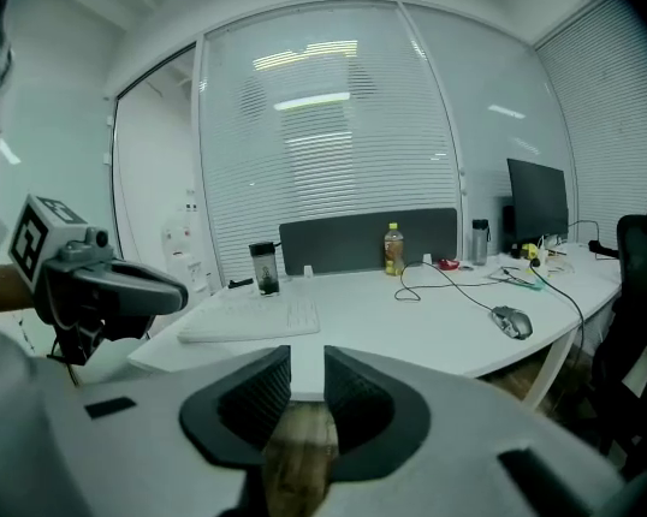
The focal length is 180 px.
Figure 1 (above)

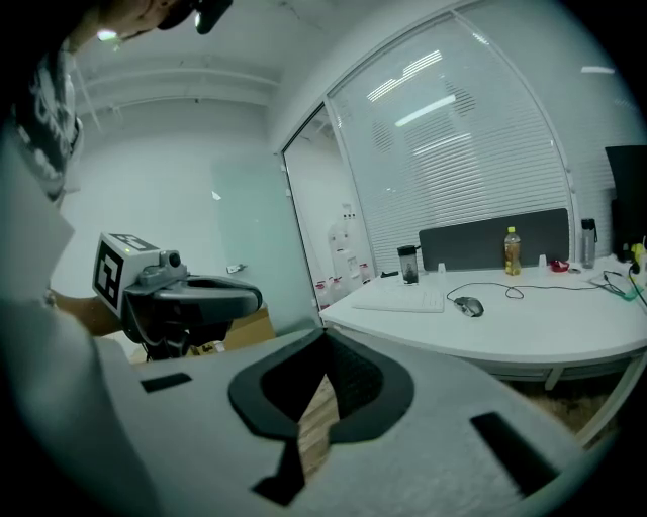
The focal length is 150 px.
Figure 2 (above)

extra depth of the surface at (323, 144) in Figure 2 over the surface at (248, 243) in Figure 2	1041 mm
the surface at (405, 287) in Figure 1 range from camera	592 mm
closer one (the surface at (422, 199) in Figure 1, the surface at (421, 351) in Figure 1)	the surface at (421, 351) in Figure 1
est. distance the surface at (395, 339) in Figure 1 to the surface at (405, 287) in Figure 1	282 mm
